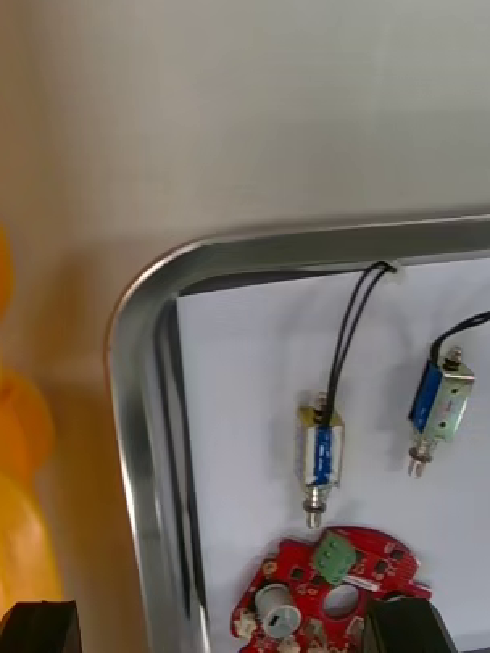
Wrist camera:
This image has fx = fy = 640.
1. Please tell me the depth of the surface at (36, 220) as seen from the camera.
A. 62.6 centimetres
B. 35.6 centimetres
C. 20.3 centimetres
C.
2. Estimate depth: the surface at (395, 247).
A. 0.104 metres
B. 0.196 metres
B.
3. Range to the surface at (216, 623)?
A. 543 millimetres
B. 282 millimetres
B.
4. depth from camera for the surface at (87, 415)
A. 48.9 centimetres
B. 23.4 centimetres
B.
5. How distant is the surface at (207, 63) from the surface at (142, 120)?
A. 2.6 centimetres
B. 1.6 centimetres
A.
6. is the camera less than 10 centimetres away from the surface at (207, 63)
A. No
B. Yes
A.
